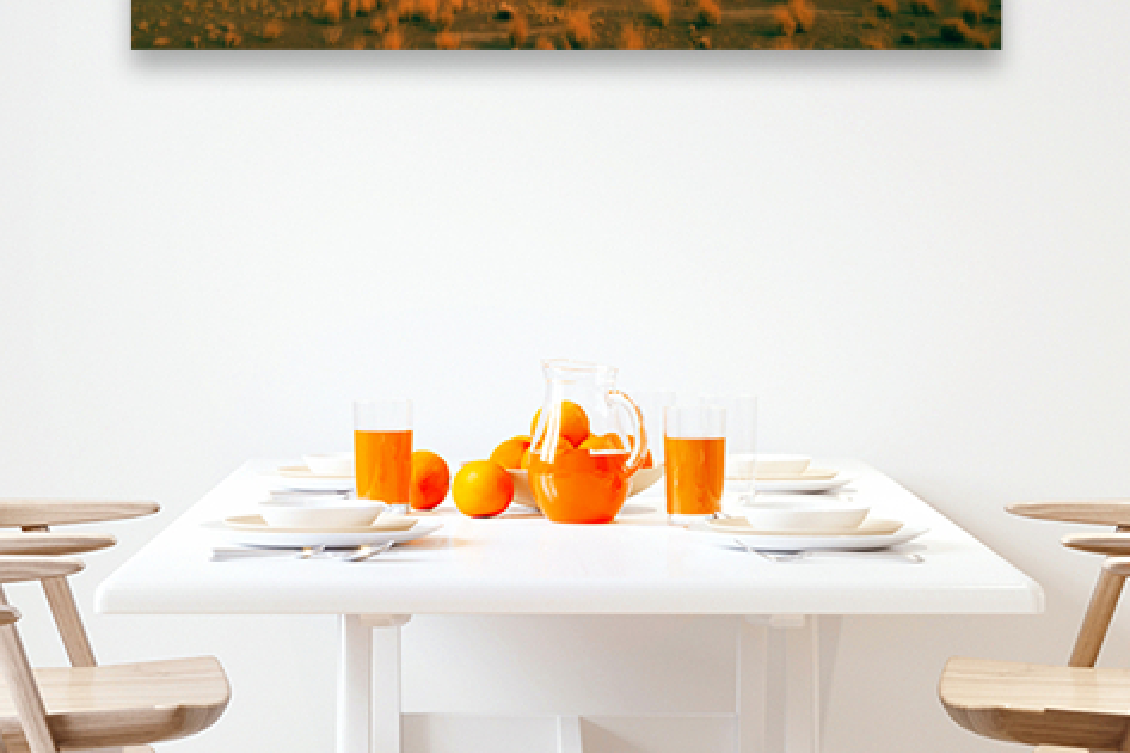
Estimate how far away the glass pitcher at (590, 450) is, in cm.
233.4
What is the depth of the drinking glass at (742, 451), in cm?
247.7
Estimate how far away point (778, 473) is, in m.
2.627
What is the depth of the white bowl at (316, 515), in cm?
208.4
